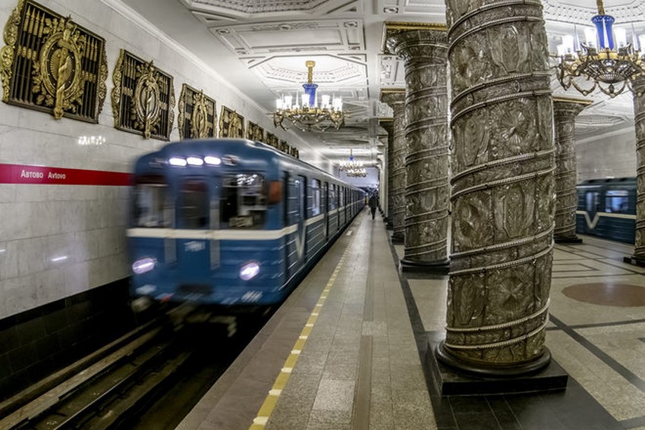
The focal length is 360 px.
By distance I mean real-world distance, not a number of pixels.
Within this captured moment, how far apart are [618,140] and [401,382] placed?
78.9 ft

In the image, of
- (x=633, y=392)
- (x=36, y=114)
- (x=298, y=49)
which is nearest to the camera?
(x=633, y=392)

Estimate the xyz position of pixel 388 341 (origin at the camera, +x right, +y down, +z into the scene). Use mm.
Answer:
(759, 1465, 4195)

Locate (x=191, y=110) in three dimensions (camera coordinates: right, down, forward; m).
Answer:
(-3.51, -2.81, 9.73)

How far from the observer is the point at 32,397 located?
12.9ft

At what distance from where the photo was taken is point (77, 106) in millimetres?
5961

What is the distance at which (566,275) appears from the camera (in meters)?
7.86

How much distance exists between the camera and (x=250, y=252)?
479 centimetres

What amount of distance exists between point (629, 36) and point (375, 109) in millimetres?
8764

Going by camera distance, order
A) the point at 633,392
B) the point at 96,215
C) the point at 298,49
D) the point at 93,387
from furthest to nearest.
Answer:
the point at 298,49 > the point at 96,215 > the point at 93,387 > the point at 633,392

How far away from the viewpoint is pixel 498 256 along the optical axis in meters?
2.95

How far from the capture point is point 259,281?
4797 mm

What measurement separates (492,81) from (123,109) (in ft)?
22.0

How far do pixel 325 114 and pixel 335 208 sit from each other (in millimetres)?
3342

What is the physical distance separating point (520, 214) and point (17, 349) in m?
6.19

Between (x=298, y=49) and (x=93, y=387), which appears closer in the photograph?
(x=93, y=387)

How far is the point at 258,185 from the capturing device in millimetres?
4871

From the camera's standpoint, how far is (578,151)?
24453mm

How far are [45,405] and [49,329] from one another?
215 cm

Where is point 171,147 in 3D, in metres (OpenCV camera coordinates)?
(-2.08, -0.93, 5.02)

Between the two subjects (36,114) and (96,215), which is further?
(96,215)

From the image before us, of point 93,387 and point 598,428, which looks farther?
point 93,387

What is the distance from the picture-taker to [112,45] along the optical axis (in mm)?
6688
